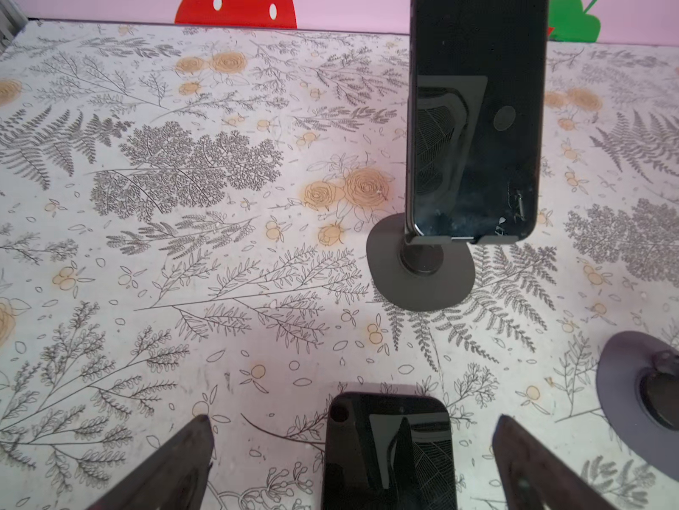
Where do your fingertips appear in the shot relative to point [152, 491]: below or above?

Above.

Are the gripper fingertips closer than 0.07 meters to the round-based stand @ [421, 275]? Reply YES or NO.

NO.

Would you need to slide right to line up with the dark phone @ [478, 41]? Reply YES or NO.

YES.

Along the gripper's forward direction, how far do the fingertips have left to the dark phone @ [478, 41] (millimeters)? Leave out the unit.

110

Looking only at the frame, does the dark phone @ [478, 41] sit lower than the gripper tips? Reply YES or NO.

NO.

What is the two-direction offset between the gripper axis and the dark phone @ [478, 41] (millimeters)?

60 right; 116 up

